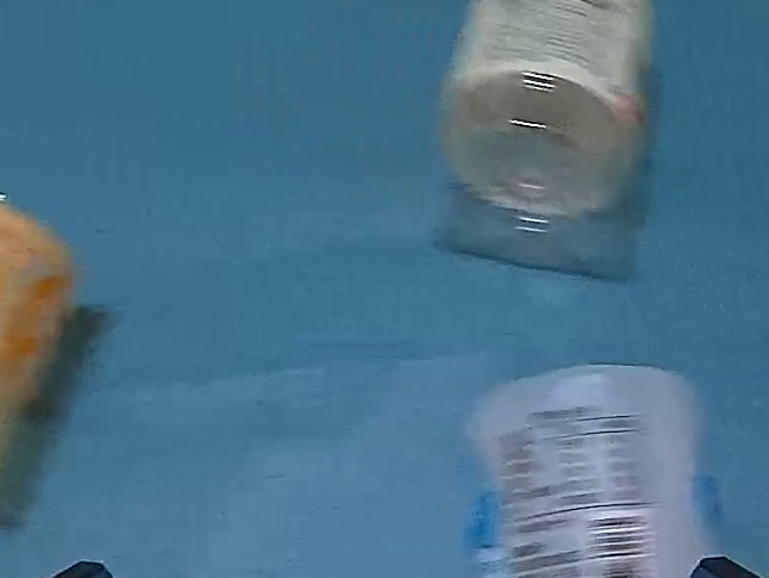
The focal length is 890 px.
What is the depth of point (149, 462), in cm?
25.9
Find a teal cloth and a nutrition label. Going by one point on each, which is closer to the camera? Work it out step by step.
Teal cloth: pixel (224, 134), depth: about 31.8 cm
Nutrition label: pixel (574, 505), depth: about 18.9 cm
Depths: 18.9 < 31.8
Closer: nutrition label
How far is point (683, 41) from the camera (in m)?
0.336
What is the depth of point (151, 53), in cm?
34.2
